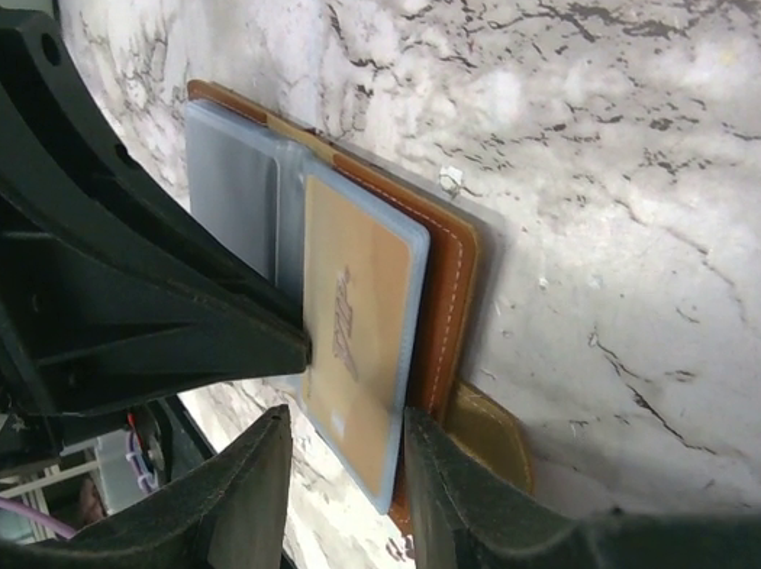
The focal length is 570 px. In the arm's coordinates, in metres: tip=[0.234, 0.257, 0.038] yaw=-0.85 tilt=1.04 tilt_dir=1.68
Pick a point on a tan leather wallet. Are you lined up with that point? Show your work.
Tan leather wallet: at (481, 426)
Spot straight below the gripper: (385, 405)
Error right in the image ~ 0.026 m
Error up in the image ~ 0.001 m
Image right, in the arm's axes = (cos(yaw), sin(yaw)) = (cos(-0.85), sin(-0.85)) = (0.660, -0.751)
Image up, in the arm's axes = (-sin(yaw), cos(yaw)) = (0.751, 0.660)
Move = error right * image right + error up * image up = 0.026 * (0.660, -0.751) + 0.001 * (0.751, 0.660) = (0.018, -0.019) m
Target = tip + move = (0.234, 0.257) + (0.018, -0.019) = (0.252, 0.238) m
Length of the move = sqrt(0.018**2 + (-0.019)**2) = 0.026 m
Lined up (within 0.02 m)? 0.026 >= 0.02, so no
